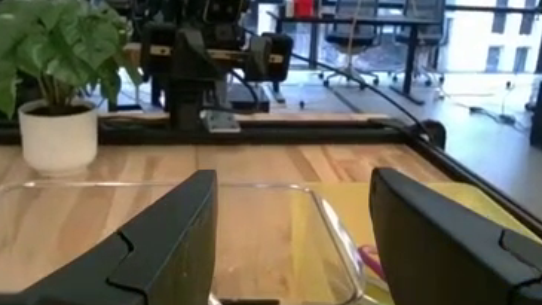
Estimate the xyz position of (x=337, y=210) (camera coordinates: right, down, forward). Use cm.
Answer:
(7.7, 6.6, 57.5)

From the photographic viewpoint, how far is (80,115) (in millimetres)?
600

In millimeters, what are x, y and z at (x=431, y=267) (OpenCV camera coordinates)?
(26, 18, 80)

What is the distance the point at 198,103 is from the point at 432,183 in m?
0.365

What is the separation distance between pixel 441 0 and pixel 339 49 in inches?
42.17

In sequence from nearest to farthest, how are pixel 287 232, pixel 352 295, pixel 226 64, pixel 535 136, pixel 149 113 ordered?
1. pixel 352 295
2. pixel 287 232
3. pixel 226 64
4. pixel 149 113
5. pixel 535 136

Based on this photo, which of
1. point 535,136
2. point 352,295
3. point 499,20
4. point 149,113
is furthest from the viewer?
point 499,20

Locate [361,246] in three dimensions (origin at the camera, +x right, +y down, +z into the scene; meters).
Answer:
(0.087, 0.090, 0.480)

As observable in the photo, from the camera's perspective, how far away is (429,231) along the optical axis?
0.079 metres

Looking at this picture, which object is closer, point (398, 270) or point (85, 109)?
point (398, 270)

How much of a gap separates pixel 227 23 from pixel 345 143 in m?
0.322

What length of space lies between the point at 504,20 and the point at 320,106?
2002 millimetres

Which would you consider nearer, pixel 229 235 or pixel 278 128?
pixel 229 235

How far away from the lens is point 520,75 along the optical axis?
187.63 inches

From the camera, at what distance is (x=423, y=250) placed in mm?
82

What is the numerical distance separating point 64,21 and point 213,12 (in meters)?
0.169

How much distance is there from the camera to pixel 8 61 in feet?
1.658

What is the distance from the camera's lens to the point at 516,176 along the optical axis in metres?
3.120

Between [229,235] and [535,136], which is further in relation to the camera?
[535,136]

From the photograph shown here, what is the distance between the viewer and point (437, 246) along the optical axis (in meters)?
0.078

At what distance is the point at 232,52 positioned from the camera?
574 millimetres

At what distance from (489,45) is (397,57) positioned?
34.63 inches

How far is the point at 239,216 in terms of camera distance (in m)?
0.509
